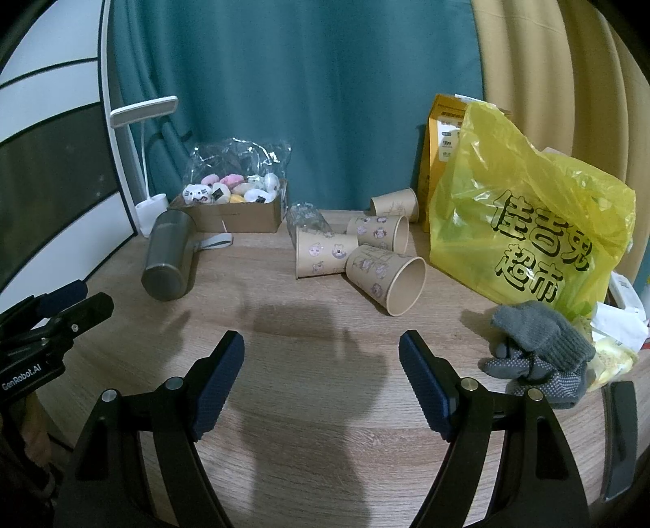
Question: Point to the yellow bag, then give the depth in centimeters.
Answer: (528, 228), 24.5 cm

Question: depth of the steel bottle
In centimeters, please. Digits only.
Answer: 29.5

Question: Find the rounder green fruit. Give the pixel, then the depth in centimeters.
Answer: No rounder green fruit visible

